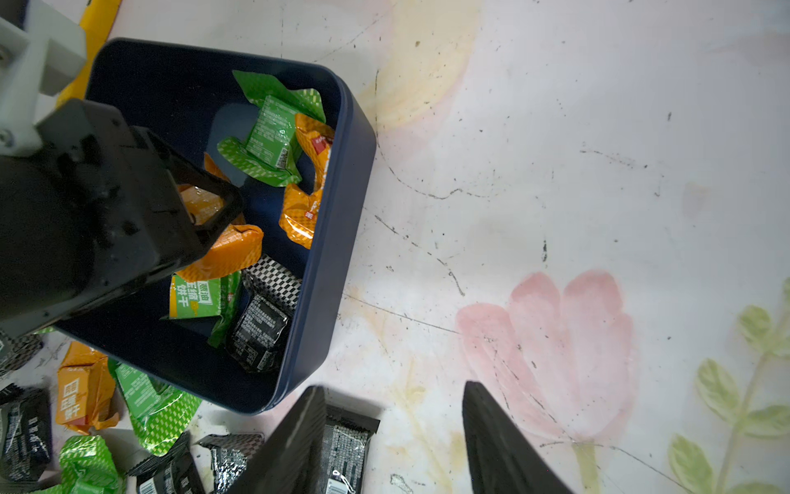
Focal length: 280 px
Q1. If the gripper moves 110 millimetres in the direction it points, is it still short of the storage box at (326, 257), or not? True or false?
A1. false

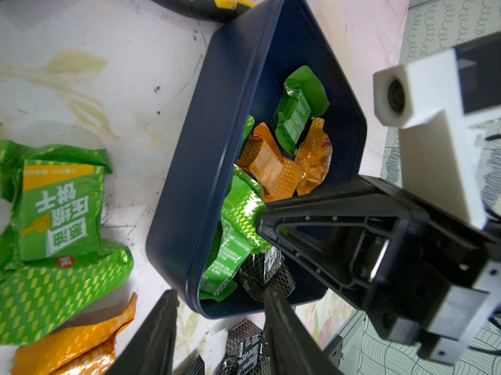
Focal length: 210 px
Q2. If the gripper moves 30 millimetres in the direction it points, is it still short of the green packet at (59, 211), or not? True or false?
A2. false

